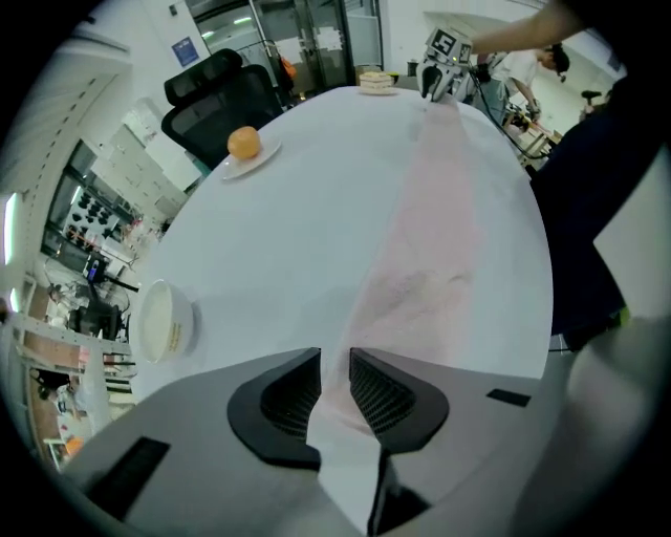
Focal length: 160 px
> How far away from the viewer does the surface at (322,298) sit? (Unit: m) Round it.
0.15 metres from the camera.
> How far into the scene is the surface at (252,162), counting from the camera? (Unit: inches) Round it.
Close to 10 inches.
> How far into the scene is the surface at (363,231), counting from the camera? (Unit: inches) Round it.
I'd estimate 7 inches.
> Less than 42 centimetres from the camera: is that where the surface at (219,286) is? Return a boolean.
True
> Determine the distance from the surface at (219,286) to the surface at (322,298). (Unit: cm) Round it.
About 14 centimetres, straight-line.
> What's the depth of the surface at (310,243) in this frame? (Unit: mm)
Estimated at 174 millimetres.
